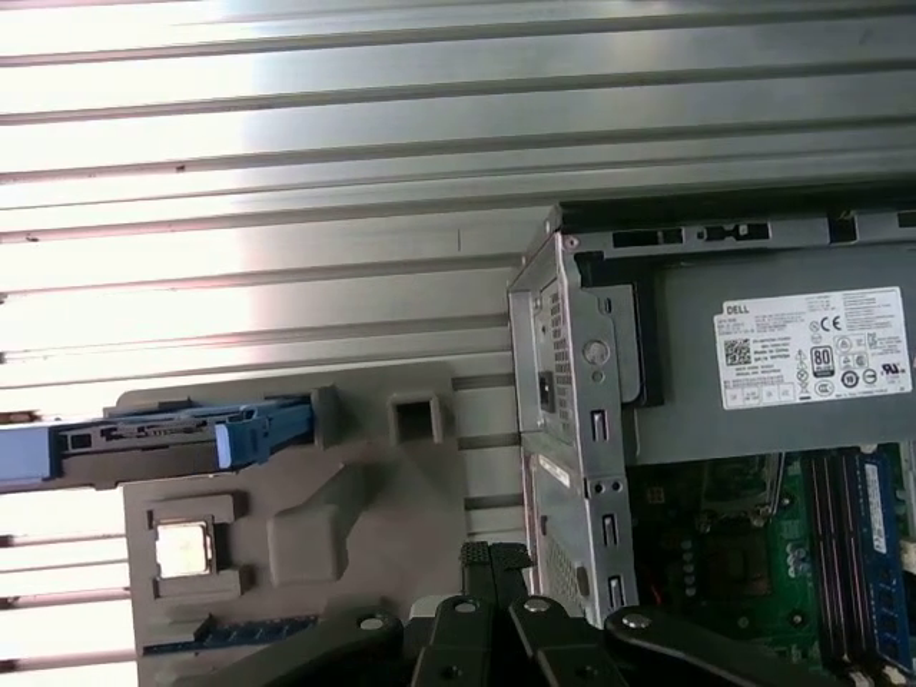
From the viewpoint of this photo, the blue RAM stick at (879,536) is 34 cm away.
